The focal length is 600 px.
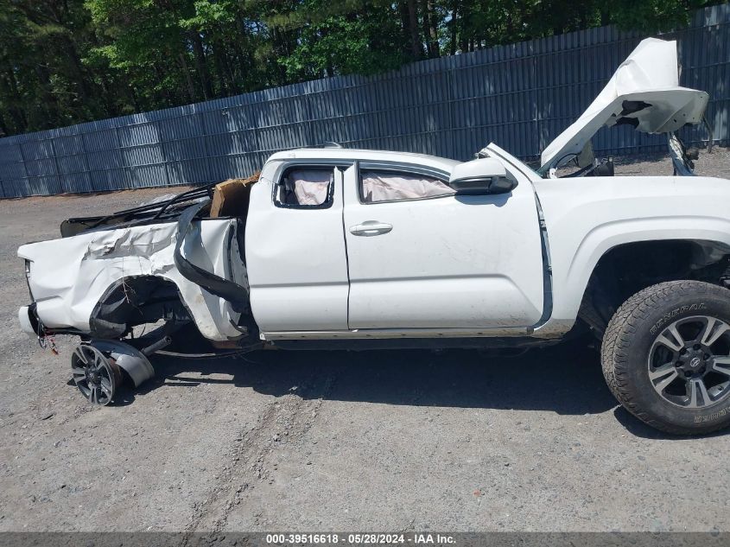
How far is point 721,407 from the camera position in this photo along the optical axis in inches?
145

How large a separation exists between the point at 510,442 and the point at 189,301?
2675 millimetres

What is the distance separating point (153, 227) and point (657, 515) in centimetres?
405

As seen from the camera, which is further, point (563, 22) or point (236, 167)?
point (236, 167)

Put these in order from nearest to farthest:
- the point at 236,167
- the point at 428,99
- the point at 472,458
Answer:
the point at 472,458
the point at 428,99
the point at 236,167

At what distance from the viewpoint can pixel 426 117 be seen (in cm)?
1541

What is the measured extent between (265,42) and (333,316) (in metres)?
17.6

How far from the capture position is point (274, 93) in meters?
17.4

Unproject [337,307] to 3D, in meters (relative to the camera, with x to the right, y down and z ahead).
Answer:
(-0.20, 0.24, 4.33)

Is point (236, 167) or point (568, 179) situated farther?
point (236, 167)

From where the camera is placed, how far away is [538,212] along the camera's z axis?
3.98m

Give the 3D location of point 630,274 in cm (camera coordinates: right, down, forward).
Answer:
(190, 1, 433)

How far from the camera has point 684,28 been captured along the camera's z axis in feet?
39.9

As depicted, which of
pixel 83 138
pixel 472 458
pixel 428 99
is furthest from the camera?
pixel 83 138

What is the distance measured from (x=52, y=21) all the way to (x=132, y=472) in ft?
85.9

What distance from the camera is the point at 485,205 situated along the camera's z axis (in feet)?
13.2

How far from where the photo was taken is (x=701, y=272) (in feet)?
13.8

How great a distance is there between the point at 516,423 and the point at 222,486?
1985 mm

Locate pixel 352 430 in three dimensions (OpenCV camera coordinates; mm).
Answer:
(-92, 1114, 4273)

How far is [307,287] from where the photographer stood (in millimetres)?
4395

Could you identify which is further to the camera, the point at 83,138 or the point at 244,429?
the point at 83,138

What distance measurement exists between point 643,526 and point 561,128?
12232 mm

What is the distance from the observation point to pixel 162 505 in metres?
3.64
